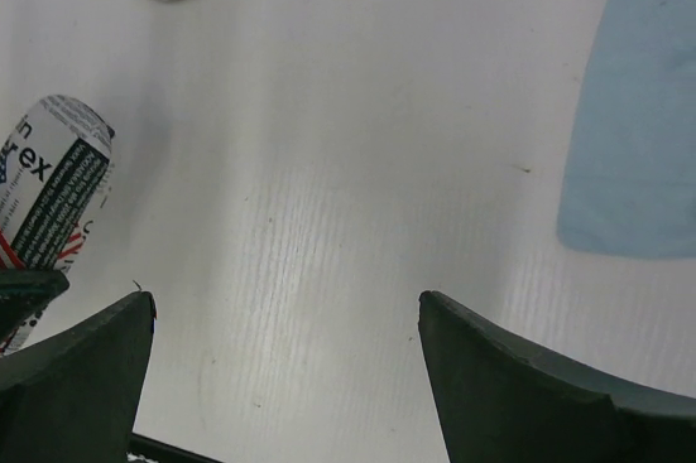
(1) Would the gripper have to move left or right to meet the light blue cloth seen at <629, 177>? Tell me briefly.
Solution: Confirmed: right.
(2) How far is the light blue cloth seen at <629, 177> beyond where the jaws currently end, along the gripper axis (centimetres)? Tell me briefly.
Solution: Close to 9.4 cm.
